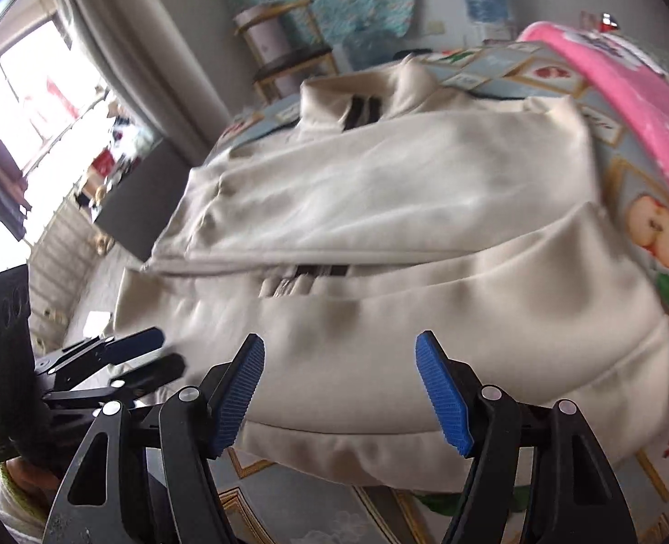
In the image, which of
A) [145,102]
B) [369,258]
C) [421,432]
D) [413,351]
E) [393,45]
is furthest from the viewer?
[393,45]

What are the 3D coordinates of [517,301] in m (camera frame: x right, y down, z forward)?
(0.097, 0.016, 0.125)

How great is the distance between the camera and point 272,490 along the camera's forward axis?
13.7cm

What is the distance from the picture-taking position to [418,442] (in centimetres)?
11.1

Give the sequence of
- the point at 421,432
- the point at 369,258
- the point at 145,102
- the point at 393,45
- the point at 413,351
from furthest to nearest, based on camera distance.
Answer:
the point at 393,45 > the point at 145,102 > the point at 369,258 > the point at 413,351 > the point at 421,432

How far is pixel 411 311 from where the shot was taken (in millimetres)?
152

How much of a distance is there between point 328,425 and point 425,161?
7.91 inches

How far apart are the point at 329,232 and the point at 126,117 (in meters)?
1.65

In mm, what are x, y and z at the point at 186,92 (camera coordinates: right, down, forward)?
(-902, -1090, 1272)

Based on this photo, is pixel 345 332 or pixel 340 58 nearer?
pixel 345 332

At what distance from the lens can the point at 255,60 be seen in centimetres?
144.0

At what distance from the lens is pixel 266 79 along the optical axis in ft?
3.49

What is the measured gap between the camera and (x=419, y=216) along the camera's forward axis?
6.59 inches

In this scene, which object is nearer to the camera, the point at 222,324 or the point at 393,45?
the point at 222,324

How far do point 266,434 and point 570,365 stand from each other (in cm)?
17.0

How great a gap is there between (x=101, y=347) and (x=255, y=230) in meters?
0.17

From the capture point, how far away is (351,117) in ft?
1.00

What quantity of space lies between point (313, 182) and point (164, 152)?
1364 millimetres

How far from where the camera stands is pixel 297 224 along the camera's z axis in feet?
0.73

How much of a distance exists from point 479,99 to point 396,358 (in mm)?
306

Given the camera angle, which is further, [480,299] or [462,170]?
[462,170]

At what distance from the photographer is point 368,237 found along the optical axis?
177 mm

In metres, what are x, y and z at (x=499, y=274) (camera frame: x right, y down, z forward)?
(0.091, 0.001, 0.135)
